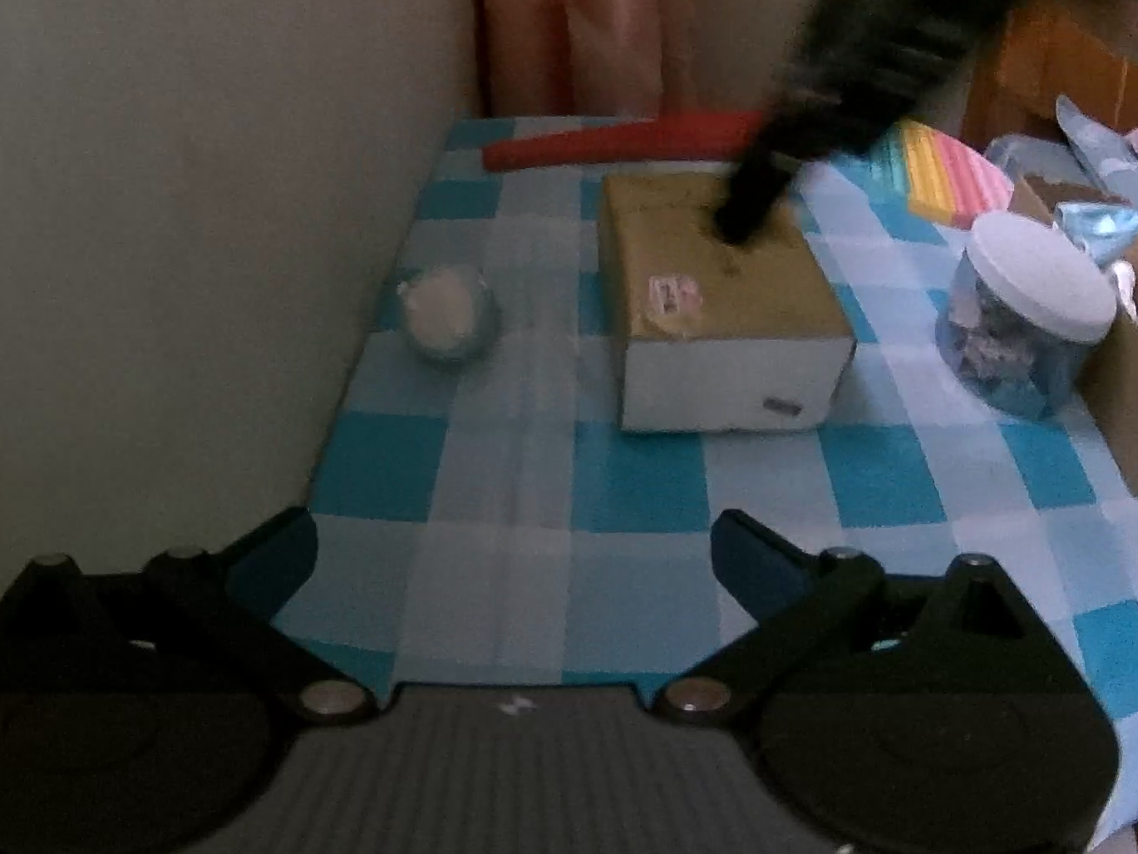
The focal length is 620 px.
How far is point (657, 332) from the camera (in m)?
0.221
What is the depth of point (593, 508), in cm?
23.5
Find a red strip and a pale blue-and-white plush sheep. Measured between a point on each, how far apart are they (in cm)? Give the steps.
Red strip: pixel (623, 146), depth ~ 44.3 cm
Pale blue-and-white plush sheep: pixel (445, 314), depth ~ 27.0 cm
Gap in the image plane ~ 18.1 cm
Depth gap = 44.3 - 27.0 = 17.3 cm
Straight-line distance = sqrt(gap in the image plane**2 + depth gap**2) = sqrt(18.1**2 + 17.3**2) = 25.0 cm
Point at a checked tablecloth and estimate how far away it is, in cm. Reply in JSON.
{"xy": [523, 475], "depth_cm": 24.8}
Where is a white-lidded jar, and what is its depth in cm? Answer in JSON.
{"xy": [1022, 333], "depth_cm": 22.3}
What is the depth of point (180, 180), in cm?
15.3
